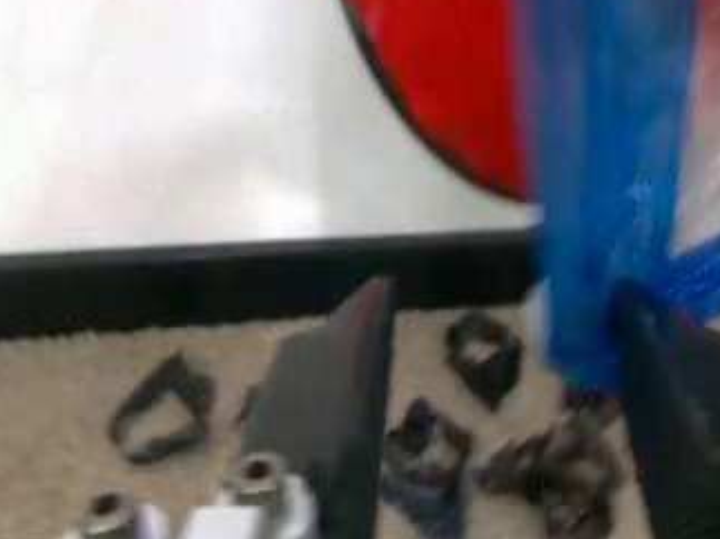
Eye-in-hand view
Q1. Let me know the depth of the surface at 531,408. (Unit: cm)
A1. Estimated at 50.0 cm.

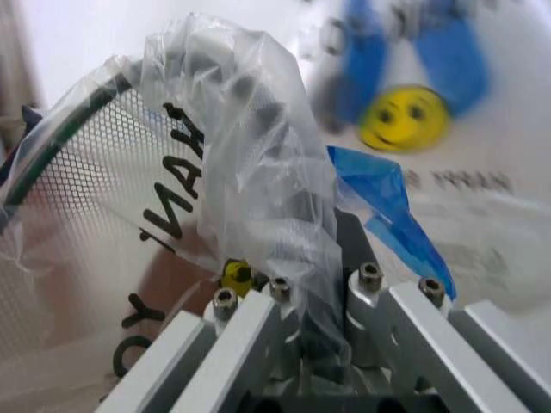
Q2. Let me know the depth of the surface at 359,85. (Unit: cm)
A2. Estimated at 35.0 cm.

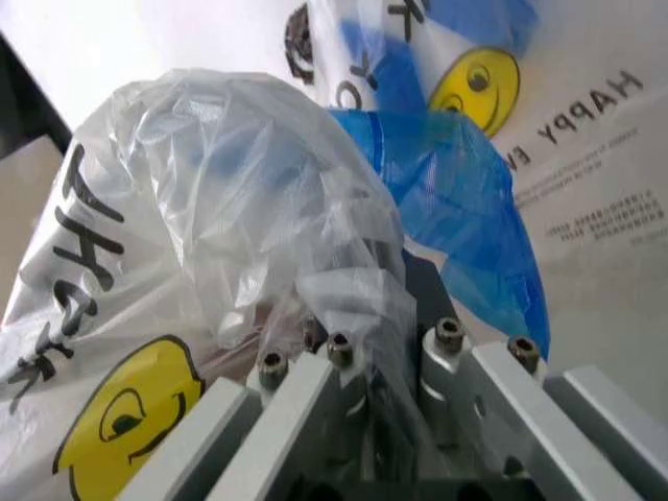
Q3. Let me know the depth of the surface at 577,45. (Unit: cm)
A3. Estimated at 21.9 cm.

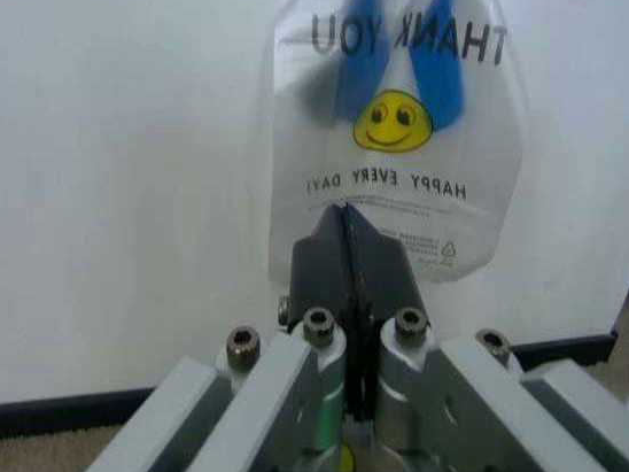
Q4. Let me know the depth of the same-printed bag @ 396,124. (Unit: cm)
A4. Estimated at 47.0 cm.

